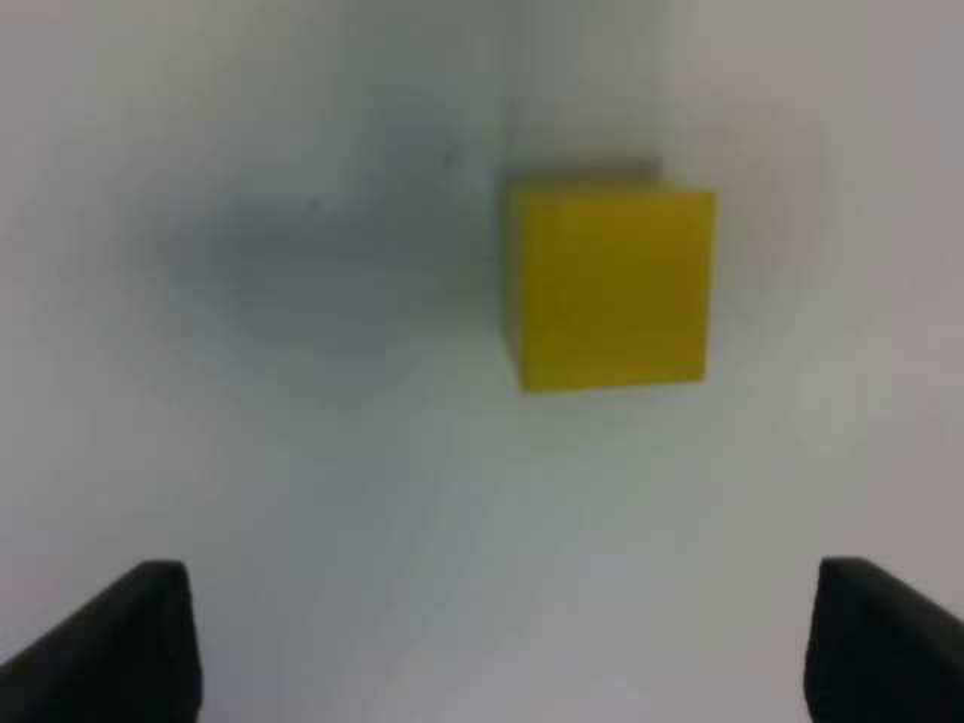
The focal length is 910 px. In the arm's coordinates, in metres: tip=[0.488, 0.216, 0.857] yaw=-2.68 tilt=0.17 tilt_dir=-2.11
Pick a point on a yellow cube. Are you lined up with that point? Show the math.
Yellow cube: pixel (610, 286)
Going straight down, the gripper lands at: (443, 361)
Offset right in the image ≈ 0.032 m
Offset up in the image ≈ 0.024 m
Image right, in the arm's axes = (cos(yaw), sin(yaw)) = (cos(-2.68), sin(-2.68)) = (-0.895, -0.445)
Image up, in the arm's axes = (-sin(yaw), cos(yaw)) = (0.445, -0.895)
Move = offset right · image right + offset up · image up = 0.032 · (-0.895, -0.445) + 0.024 · (0.445, -0.895) = (-0.018, -0.036) m
Goal = tip + move = (0.488, 0.216) + (-0.018, -0.036) = (0.470, 0.180) m
Distance to move = √((-0.018)² + (-0.036)²) = 0.040 m
Lined up (within 0.02 m)? 0.040 ≥ 0.02, so no
